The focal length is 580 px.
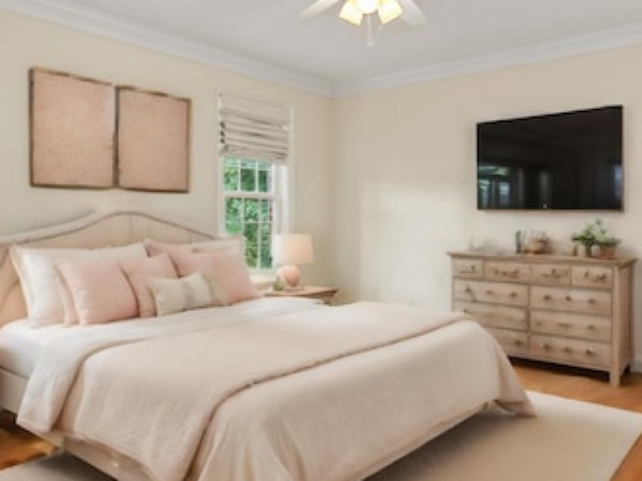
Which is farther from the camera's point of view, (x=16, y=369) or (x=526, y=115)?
(x=526, y=115)

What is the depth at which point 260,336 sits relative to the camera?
2.95 meters

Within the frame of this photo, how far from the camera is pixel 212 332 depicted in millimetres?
3017

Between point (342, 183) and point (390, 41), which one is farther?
point (342, 183)

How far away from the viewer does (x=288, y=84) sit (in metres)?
5.66

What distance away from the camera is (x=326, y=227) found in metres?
6.22

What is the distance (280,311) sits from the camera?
377cm

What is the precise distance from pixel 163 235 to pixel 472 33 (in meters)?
2.88

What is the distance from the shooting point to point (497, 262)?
4.73 m

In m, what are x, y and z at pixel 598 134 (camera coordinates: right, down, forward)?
(2.20, -0.84, 4.52)

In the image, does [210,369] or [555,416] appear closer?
[210,369]

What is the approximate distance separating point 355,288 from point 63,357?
3.78 metres

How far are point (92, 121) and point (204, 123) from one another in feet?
3.37

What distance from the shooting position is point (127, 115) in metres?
4.38

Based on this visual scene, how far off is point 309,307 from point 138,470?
5.83ft

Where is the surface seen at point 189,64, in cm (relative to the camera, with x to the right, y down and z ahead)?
(-109, -147, 481)

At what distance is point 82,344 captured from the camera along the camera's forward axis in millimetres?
2771

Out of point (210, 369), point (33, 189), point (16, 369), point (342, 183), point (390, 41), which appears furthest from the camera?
point (342, 183)

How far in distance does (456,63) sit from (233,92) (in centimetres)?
205

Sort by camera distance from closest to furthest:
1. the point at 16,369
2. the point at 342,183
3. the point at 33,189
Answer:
1. the point at 16,369
2. the point at 33,189
3. the point at 342,183

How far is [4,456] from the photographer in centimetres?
305

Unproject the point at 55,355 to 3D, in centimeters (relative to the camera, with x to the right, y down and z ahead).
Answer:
(-124, 53, 279)

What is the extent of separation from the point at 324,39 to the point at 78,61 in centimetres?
187
